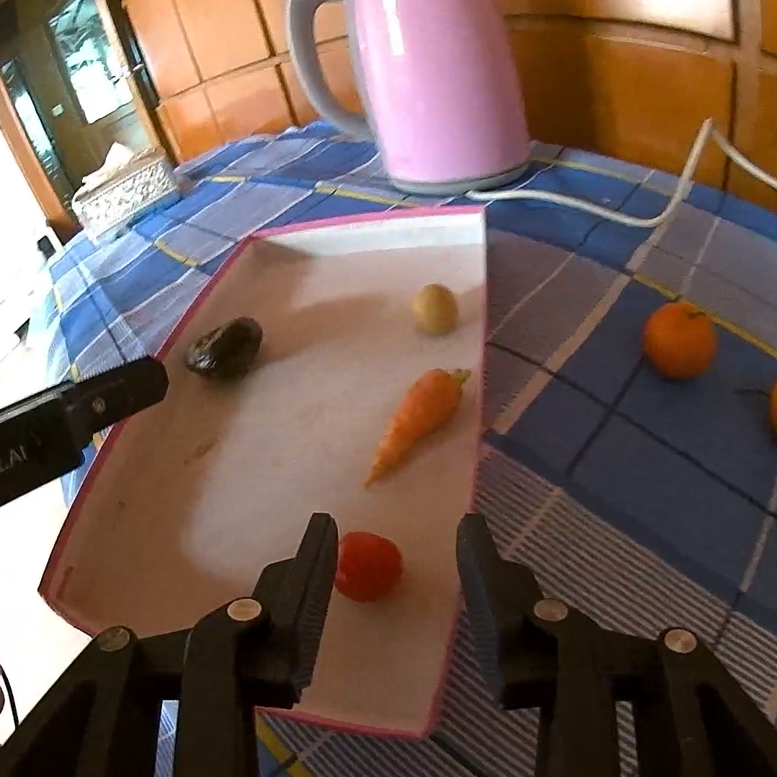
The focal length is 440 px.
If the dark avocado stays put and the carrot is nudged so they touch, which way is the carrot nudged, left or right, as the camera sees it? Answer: Left
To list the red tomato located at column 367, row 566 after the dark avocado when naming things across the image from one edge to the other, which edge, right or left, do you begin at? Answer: Left
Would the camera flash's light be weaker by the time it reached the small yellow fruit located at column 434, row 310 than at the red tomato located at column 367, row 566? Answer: Yes
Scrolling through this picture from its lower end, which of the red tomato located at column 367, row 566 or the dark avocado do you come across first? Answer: The red tomato
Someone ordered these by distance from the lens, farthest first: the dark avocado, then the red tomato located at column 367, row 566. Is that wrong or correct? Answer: Correct
